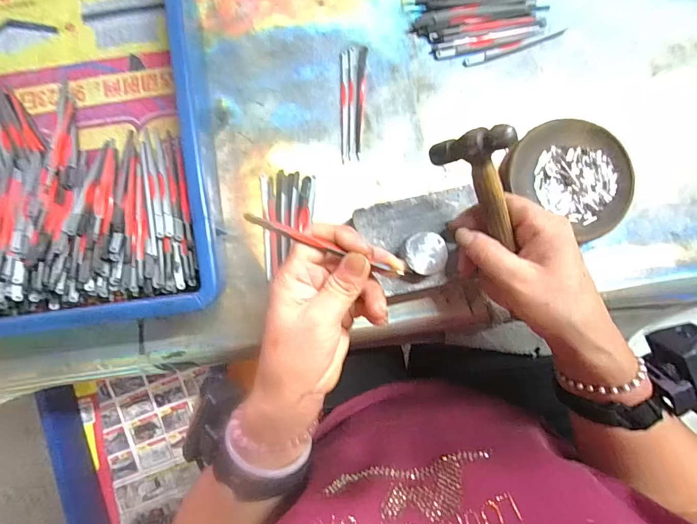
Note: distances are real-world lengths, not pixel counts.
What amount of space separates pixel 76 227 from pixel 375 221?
25.5cm

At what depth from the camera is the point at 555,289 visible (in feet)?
0.788

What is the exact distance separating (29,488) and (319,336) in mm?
1138

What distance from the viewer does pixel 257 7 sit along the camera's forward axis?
1.199ft

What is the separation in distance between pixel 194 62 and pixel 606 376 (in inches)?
17.23

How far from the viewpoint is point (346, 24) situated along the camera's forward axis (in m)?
0.362

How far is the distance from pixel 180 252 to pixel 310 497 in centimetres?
21.7

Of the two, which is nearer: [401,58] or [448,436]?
[448,436]

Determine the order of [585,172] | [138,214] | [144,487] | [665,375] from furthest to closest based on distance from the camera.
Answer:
1. [144,487]
2. [585,172]
3. [138,214]
4. [665,375]

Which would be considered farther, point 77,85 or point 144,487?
point 144,487

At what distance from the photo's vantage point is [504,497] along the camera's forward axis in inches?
9.01

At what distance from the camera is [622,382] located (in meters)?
0.251

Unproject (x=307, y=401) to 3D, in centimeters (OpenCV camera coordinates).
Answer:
(-2.8, 9.6, 25.5)

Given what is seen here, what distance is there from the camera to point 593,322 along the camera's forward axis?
0.804ft

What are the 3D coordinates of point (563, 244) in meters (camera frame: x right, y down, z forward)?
(0.143, -0.011, 0.244)

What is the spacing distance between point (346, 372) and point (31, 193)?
38.6cm

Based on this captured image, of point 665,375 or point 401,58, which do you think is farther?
point 401,58

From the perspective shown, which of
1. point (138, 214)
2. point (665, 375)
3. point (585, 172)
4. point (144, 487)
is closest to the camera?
point (665, 375)

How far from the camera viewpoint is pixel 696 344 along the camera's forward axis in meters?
0.252

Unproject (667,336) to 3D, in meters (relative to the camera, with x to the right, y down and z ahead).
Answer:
(0.230, 0.054, 0.265)

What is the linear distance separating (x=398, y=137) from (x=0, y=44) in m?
0.409

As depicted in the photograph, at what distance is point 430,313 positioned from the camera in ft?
1.154

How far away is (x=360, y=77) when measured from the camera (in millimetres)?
359
